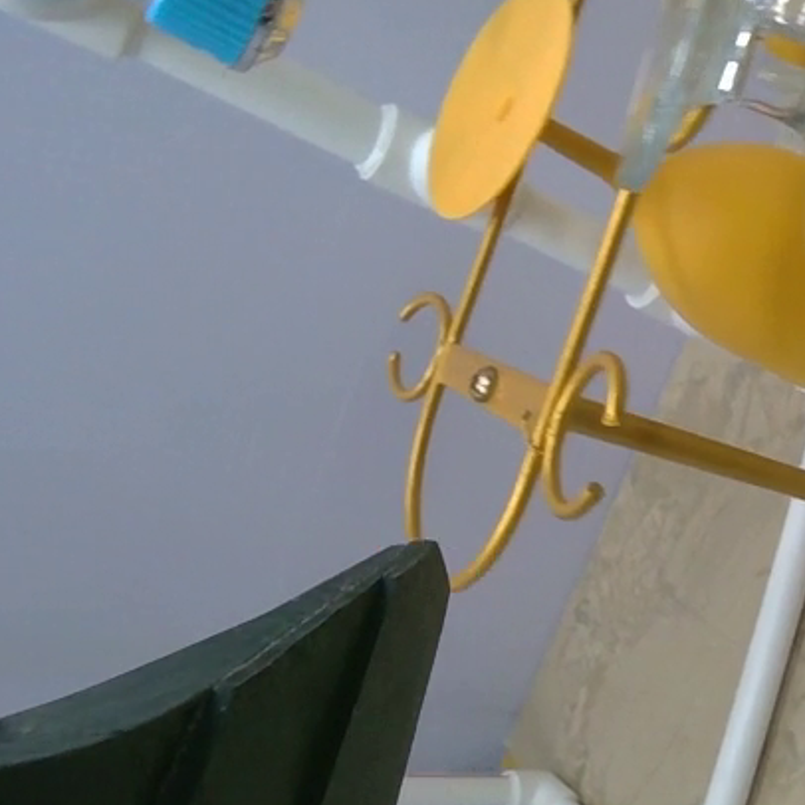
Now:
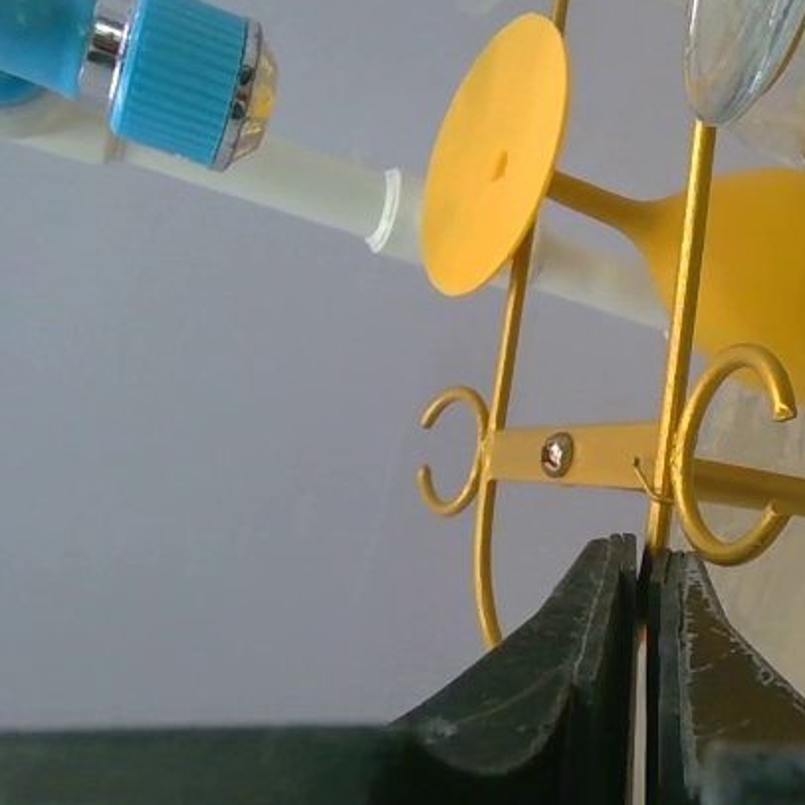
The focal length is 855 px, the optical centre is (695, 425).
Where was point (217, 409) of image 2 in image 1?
[181, 323]
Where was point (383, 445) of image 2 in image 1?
[341, 379]
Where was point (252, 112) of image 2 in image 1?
[279, 22]
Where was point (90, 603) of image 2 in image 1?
[30, 498]
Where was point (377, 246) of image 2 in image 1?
[367, 174]
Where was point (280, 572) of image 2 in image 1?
[224, 490]
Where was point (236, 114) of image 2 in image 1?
[265, 21]
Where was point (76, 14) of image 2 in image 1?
out of view
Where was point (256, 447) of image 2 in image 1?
[216, 365]
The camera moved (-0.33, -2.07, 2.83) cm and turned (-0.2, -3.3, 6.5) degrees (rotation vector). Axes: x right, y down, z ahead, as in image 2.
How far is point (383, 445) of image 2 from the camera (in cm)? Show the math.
In image 1: (341, 379)
Lens distortion: small
Without the rotation = (341, 379) rotated by (0.2, 3.3, -6.5) degrees = (394, 414)
Disparity in y = 414 - 445 = -31 px
Pixels from centre = 414 - 425 = -11 px
Depth = (focal length * move down - pixels from centre * move ahead) / disparity = (855 * (-2.07) - (-11) * 2.83) / (-31) = (-1769.85 - (-31.13)) / (-31) = -1738.72 / (-31) = 56.1 cm
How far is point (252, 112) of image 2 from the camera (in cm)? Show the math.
In image 1: (279, 22)
Lens distortion: small
Without the rotation = (279, 22) rotated by (0.2, 3.3, -6.5) degrees = (296, 75)
Disparity in x = 296 - 252 = 44 px
Pixels from centre = 296 - 695 = -399 px
Depth = (focal length * move right - pixels from centre * move ahead) / disparity = (855 * (-0.33) - (-399) * 2.83) / 44 = (-282.15 - (-1129.17)) / 44 = 847.02 / 44 = 19.3 cm
